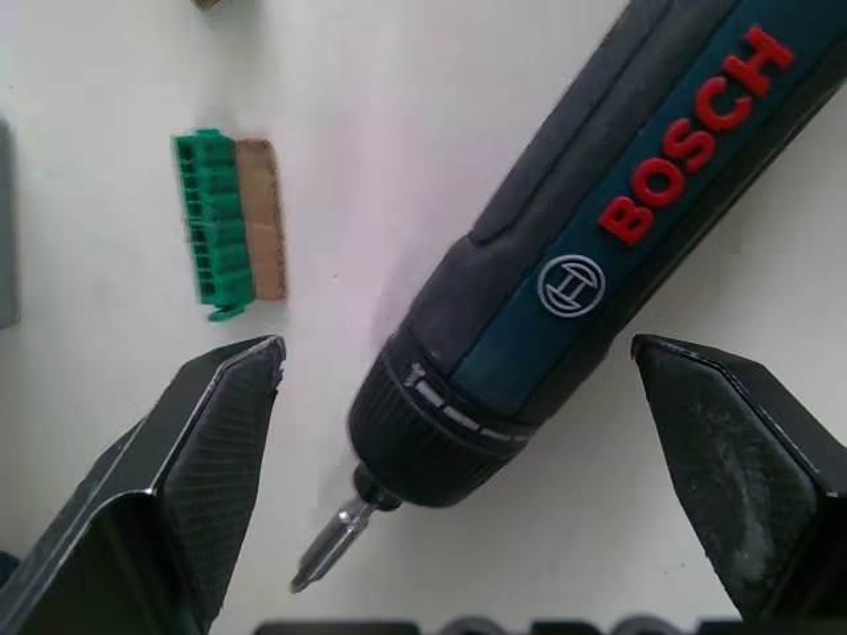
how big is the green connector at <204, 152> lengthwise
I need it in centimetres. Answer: Approx. 5.3 cm.
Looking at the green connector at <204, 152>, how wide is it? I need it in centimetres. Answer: Approx. 1.5 cm.
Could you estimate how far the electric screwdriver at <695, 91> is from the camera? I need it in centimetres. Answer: Approx. 7.9 cm.
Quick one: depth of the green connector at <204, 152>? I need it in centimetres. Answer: Approx. 13.8 cm.
